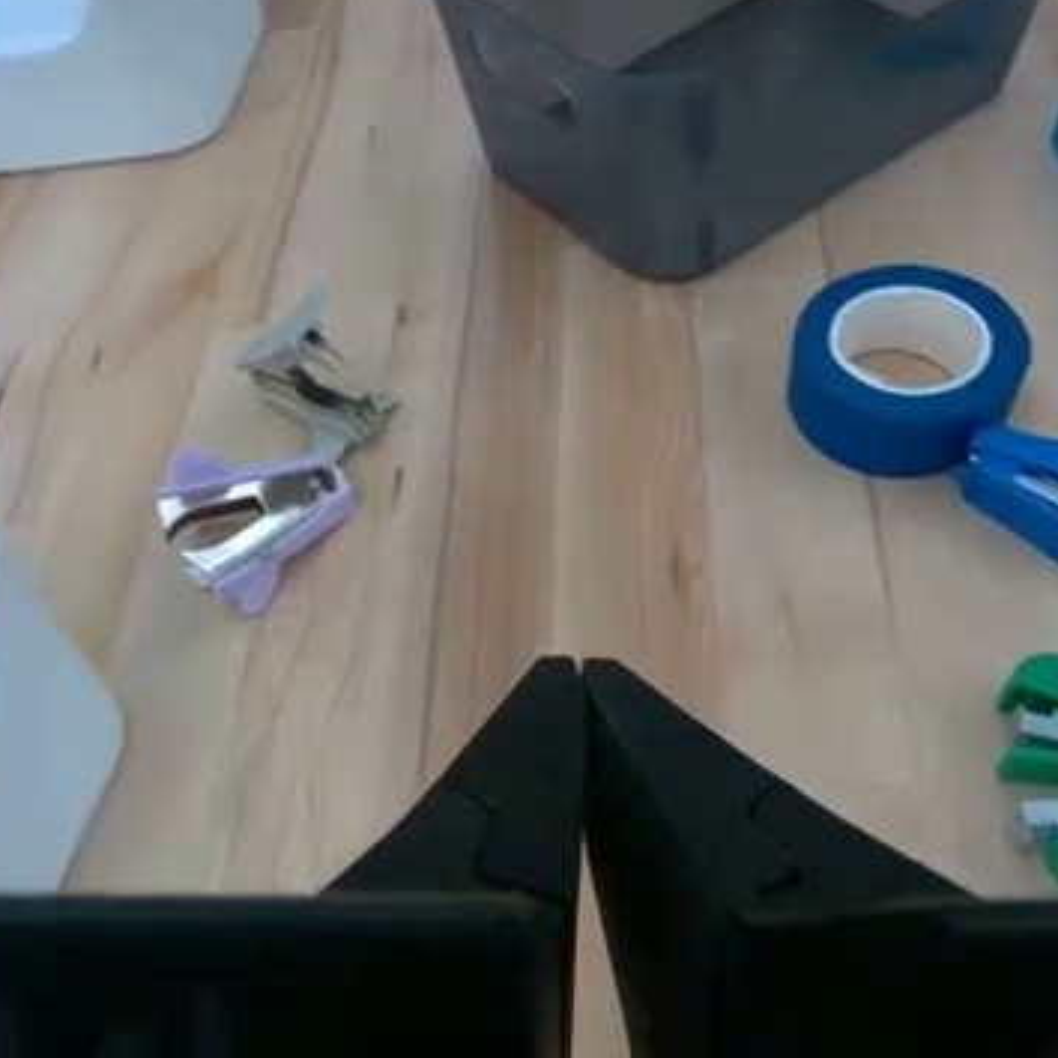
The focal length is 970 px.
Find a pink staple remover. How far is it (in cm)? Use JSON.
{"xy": [243, 515], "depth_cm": 29.5}
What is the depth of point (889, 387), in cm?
26.1
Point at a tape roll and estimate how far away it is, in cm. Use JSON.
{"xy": [889, 428], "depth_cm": 25.9}
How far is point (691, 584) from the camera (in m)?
0.264
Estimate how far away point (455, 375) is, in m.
0.324
